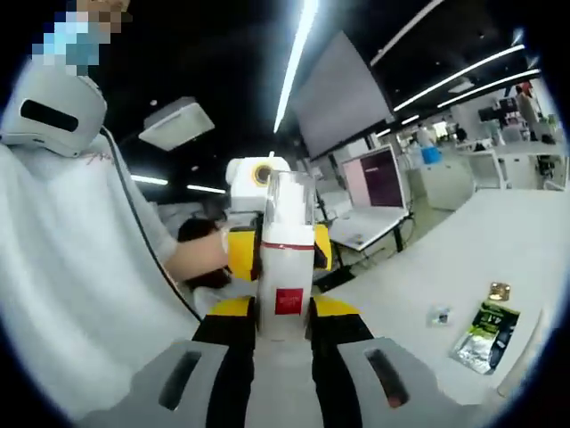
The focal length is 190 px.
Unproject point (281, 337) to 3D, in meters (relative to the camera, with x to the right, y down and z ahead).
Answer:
(0.000, 0.071, 0.093)

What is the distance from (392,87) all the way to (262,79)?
9.911 feet

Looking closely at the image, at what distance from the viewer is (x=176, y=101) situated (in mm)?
1855

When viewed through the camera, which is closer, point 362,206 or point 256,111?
point 362,206

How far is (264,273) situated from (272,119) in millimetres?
3840

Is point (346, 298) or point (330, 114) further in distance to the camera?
point (330, 114)

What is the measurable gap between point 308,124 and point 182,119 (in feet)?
6.73

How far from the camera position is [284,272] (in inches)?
3.87

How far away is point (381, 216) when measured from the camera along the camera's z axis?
2.066 ft

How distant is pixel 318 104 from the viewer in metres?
0.70

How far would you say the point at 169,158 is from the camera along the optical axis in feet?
10.92

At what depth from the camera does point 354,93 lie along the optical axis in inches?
18.67

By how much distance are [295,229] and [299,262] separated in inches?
0.71

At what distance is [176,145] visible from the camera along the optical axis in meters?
2.67

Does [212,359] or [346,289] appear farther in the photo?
[346,289]

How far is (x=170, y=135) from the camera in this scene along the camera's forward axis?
2279 mm

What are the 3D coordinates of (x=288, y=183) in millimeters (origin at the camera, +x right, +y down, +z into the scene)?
(3, -18, 106)

